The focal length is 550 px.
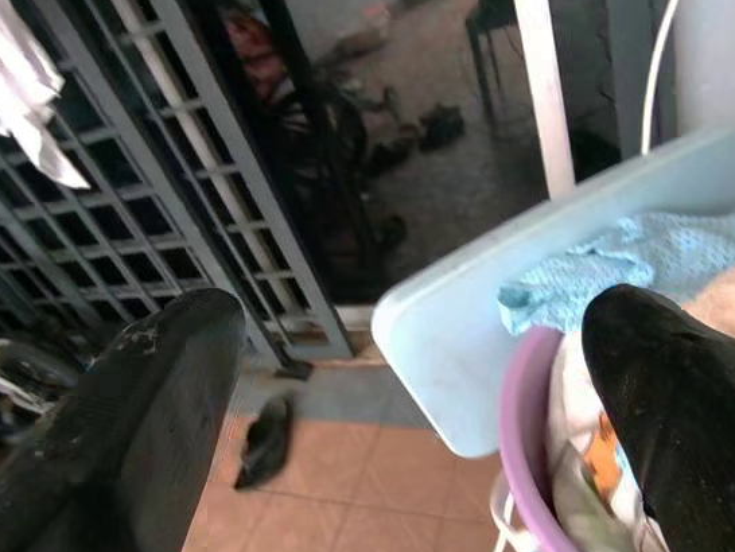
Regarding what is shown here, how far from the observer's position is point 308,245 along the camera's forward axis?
1299 mm

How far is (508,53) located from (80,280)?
1.176 m

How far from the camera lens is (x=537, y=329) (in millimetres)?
414

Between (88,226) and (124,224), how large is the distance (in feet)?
0.361

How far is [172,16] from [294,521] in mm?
921

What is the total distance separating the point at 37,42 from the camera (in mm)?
993

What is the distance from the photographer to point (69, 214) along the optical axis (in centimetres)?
128.2

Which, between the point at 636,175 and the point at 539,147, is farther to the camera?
the point at 539,147

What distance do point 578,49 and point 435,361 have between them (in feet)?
2.111

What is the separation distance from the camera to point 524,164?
3.381 ft

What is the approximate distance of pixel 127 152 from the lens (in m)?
1.095

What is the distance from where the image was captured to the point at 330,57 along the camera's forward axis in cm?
102.1

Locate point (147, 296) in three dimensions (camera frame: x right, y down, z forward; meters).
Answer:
(-0.539, 0.052, 1.347)

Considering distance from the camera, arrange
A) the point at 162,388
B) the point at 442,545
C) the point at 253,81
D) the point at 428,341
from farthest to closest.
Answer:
the point at 253,81 → the point at 442,545 → the point at 428,341 → the point at 162,388

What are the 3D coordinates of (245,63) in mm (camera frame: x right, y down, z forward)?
(-235, -409, 1062)

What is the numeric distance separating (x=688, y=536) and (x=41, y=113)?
1.271 metres

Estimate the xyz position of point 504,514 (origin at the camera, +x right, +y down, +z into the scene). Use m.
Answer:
(0.088, 0.153, 0.342)

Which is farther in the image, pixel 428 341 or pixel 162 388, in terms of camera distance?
pixel 428 341

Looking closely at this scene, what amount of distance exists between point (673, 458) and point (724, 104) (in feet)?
2.842

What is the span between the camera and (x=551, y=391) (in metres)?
0.392

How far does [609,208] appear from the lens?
0.435 metres

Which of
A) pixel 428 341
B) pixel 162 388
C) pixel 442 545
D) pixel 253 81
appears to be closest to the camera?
pixel 162 388

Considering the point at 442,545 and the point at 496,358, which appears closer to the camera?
the point at 496,358
